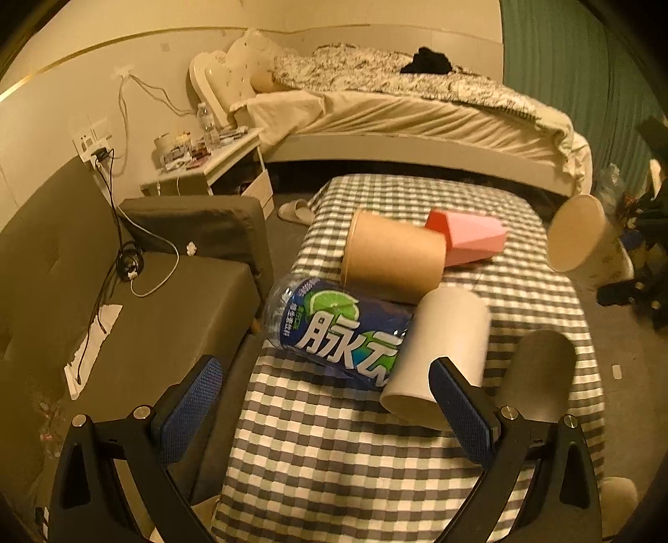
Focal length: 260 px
the table @ x=334, y=460 distance from viewpoint (mm) = 170
nearer the camera, the spot at pixel x=383, y=194 or the brown paper cup @ x=392, y=260 = brown paper cup @ x=392, y=260
the pink faceted cup @ x=469, y=240 camera distance (mm) = 245
